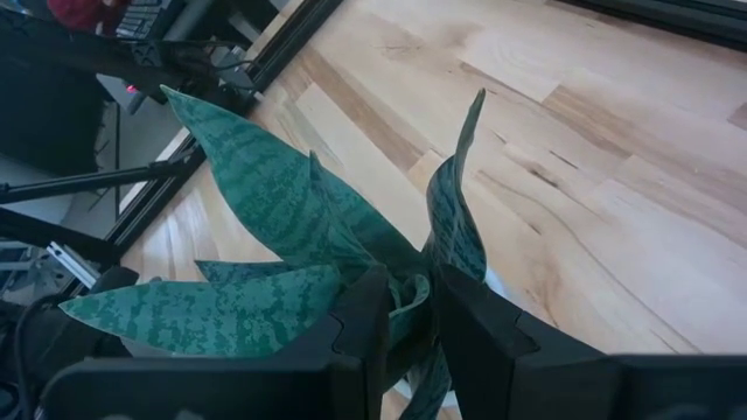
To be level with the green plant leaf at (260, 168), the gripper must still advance 66 millimetres.
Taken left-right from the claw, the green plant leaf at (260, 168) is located 61 millimetres to the left.
